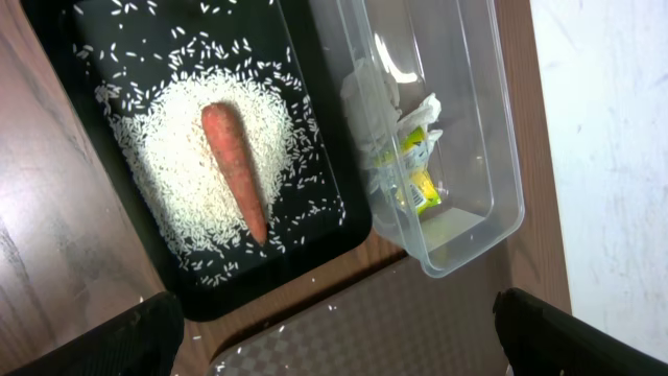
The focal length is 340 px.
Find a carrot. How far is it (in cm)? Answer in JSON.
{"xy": [221, 126], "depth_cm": 27.1}
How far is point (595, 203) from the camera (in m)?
0.473
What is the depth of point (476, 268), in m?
0.458
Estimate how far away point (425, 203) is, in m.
0.386
